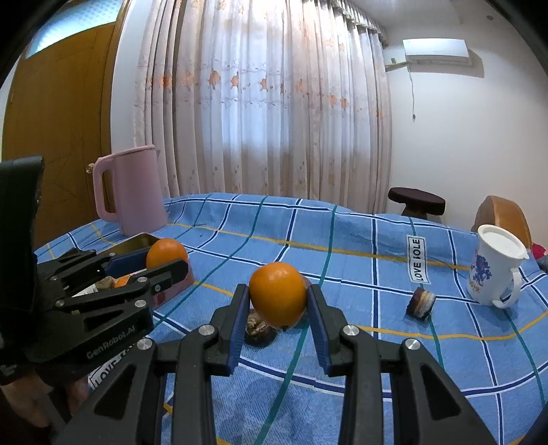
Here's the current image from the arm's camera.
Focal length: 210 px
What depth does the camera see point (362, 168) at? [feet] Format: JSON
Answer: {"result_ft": 6.1}
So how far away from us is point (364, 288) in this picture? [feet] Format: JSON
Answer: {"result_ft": 0.9}
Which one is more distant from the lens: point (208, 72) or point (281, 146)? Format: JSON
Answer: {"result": "point (281, 146)"}
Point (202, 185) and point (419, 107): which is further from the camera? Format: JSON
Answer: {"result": "point (419, 107)"}
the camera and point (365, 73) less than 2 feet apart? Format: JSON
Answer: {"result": false}
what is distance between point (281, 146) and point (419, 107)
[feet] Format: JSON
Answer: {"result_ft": 5.9}
